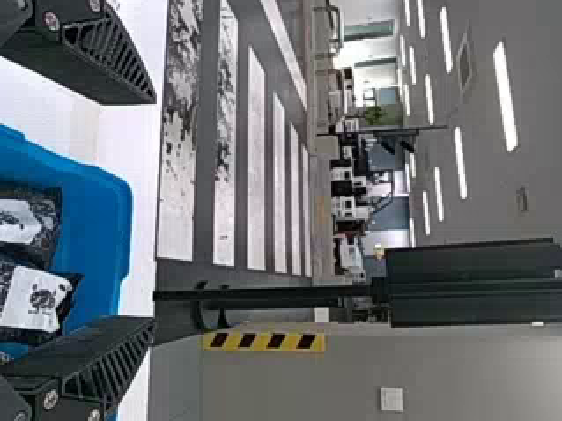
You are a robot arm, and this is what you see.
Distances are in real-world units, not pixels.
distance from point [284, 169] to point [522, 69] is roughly 2.90 m
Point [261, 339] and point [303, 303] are 0.34 m apart.
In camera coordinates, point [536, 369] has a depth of 2.00 m.
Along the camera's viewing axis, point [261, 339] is 2.38 m out.
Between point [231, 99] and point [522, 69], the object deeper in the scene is point [522, 69].
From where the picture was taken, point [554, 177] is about 3.28 m away.
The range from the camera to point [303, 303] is 2.39 m.
